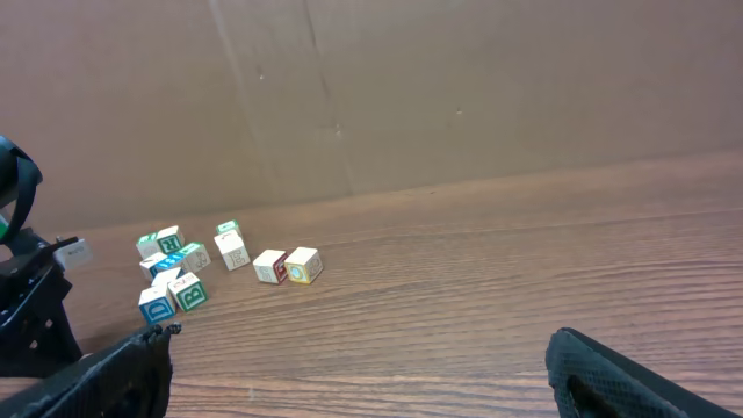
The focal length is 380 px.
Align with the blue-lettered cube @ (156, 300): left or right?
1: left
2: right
1
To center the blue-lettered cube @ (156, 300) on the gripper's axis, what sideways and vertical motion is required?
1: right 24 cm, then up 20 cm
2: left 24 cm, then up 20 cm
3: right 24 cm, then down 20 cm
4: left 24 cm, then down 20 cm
4
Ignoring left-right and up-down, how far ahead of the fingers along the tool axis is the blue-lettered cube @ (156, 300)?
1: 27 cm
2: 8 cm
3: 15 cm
1
